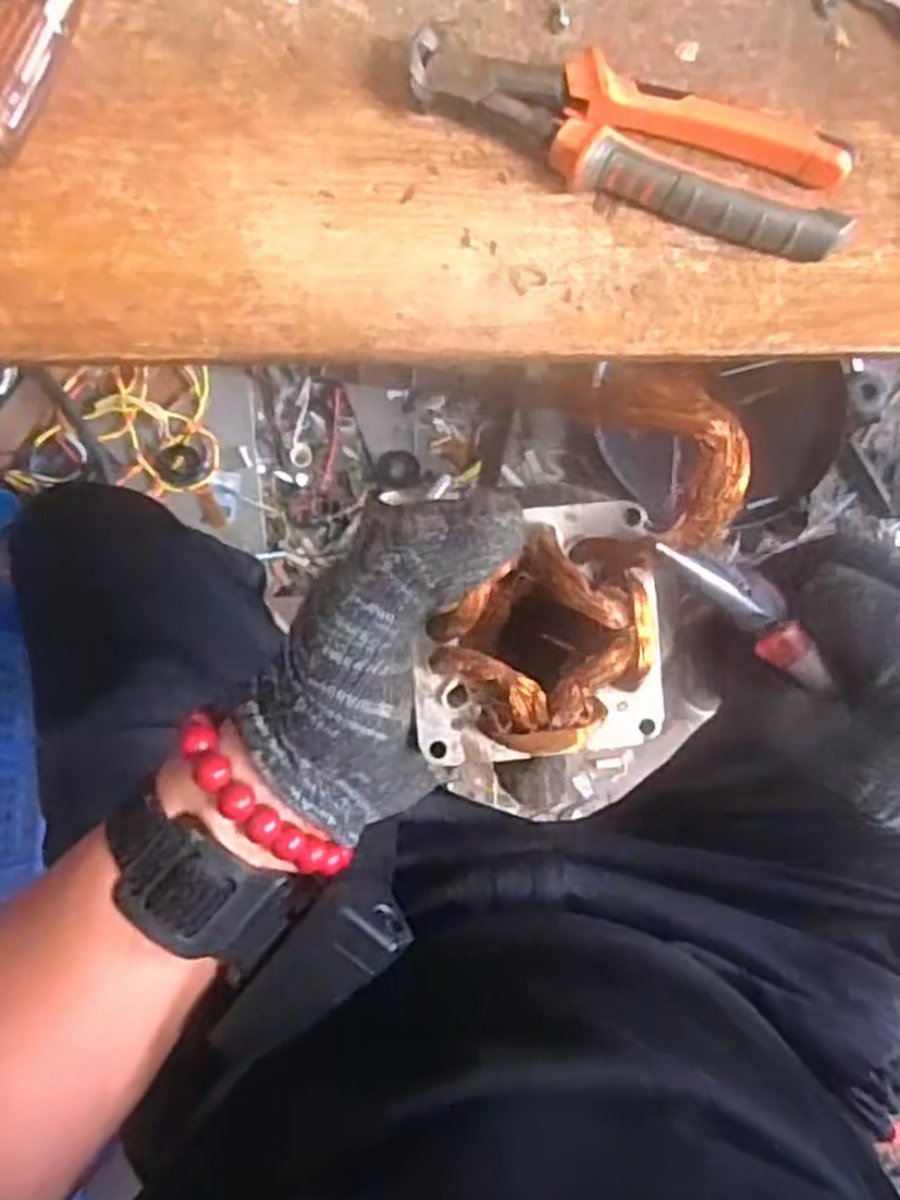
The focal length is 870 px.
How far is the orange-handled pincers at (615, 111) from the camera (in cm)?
37.5
